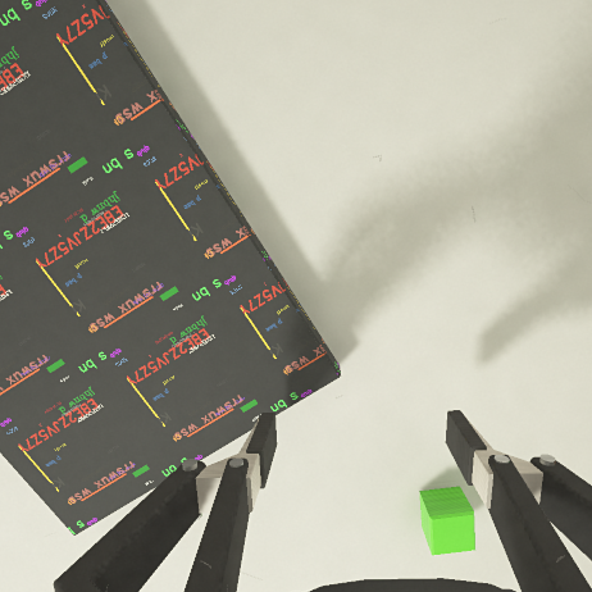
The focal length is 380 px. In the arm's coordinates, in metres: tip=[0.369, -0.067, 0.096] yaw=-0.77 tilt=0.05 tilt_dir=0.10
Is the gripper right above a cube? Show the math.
Cube: at (447, 520)
Going straight down, the gripper lands at: (355, 397)
Error right in the image ≈ 0.044 m
Error up in the image ≈ -0.056 m
Image right, in the arm's axes = (cos(yaw), sin(yaw)) = (cos(-0.77), sin(-0.77)) = (0.718, -0.696)
Image up, in the arm's axes = (-sin(yaw), cos(yaw)) = (0.696, 0.718)
Move = error right · image right + error up · image up = 0.044 · (0.718, -0.696) + (-0.056) · (0.696, 0.718) = (-0.007, -0.071) m
Target = tip + move = (0.369, -0.067) + (-0.007, -0.071) = (0.362, -0.138) m
Distance to move = √((-0.007)² + (-0.071)²) = 0.071 m
Lined up (within 0.02 m)? 0.071 ≥ 0.02, so no
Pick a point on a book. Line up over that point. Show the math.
Book: at (113, 263)
Going straight down, the gripper lands at: (355, 397)
Error right in the image ≈ -0.104 m
Error up in the image ≈ 0.070 m
Image right, in the arm's axes = (cos(yaw), sin(yaw)) = (cos(-0.77), sin(-0.77)) = (0.718, -0.696)
Image up, in the arm's axes = (-sin(yaw), cos(yaw)) = (0.696, 0.718)
Move = error right · image right + error up · image up = -0.104 · (0.718, -0.696) + 0.070 · (0.696, 0.718) = (-0.026, 0.123) m
Target = tip + move = (0.369, -0.067) + (-0.026, 0.123) = (0.343, 0.056) m
Distance to move = √((-0.026)² + 0.123²) = 0.126 m
Lined up before the move (within 0.02 m)? 0.126 ≥ 0.02, so no
